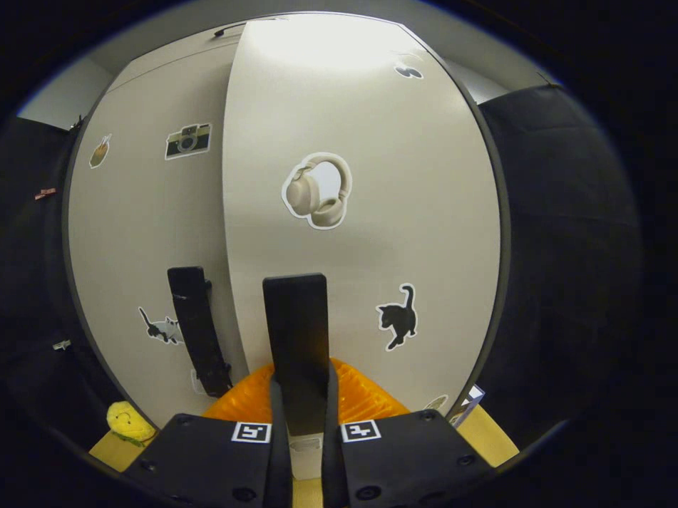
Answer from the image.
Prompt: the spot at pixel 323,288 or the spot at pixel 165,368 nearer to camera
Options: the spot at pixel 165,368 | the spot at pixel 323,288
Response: the spot at pixel 323,288

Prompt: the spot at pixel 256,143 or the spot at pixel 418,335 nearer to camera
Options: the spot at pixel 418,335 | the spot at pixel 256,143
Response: the spot at pixel 256,143

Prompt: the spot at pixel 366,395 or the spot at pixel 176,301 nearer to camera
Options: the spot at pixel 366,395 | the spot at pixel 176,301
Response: the spot at pixel 366,395

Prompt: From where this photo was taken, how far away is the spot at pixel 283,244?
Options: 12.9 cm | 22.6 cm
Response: 12.9 cm

